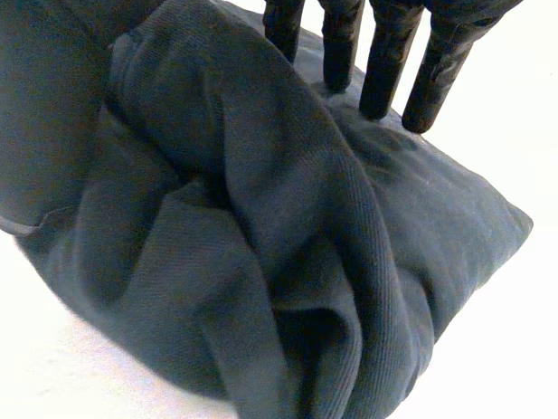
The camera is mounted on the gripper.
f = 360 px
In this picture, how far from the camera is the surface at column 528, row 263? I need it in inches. ~15.5 inches
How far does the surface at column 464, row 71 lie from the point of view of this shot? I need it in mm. ~630 millimeters
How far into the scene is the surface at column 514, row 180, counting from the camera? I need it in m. ~0.593 meters
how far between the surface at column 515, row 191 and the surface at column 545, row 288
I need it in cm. ~29.2 centimeters
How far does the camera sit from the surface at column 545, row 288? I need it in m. ~0.354 meters
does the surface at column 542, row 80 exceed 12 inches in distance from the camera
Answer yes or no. Yes
